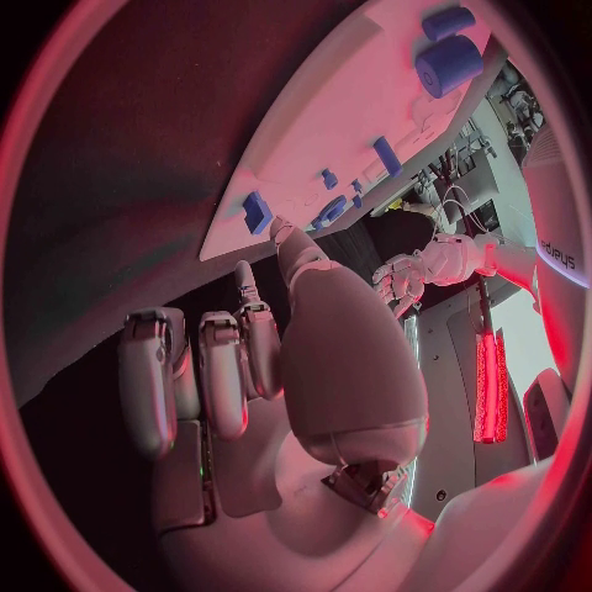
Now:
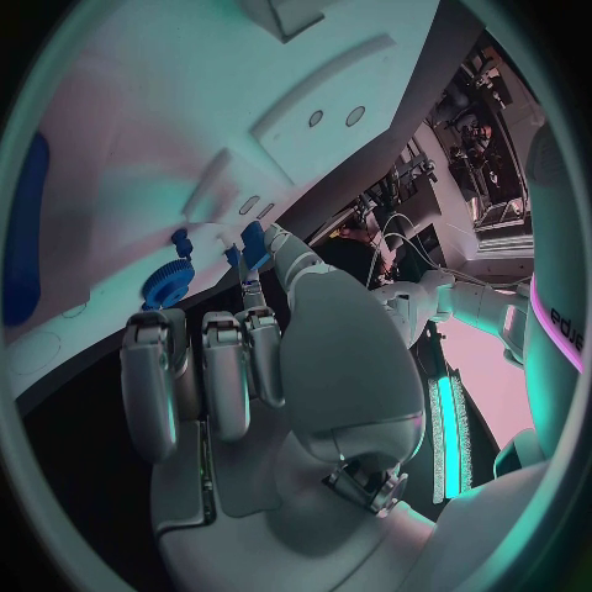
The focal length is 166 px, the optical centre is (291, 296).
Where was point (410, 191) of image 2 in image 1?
[468, 166]
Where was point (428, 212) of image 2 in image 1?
[486, 188]
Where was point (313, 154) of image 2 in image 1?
[409, 151]
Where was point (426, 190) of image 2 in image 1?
[483, 166]
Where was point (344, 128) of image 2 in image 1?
[424, 139]
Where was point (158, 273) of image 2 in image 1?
[336, 198]
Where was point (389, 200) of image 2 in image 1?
[448, 174]
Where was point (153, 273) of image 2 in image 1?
[333, 197]
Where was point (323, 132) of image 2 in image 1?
[416, 143]
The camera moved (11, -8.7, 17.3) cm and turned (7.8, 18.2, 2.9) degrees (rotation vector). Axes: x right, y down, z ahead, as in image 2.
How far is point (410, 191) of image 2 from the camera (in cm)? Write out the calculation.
In image 1: (468, 166)
Lens distortion: too large to triangulate
Estimated depth ≈ 109.2 cm
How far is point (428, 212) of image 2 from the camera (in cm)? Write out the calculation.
In image 1: (486, 188)
Lens distortion: too large to triangulate
Estimated depth ≈ 104.9 cm
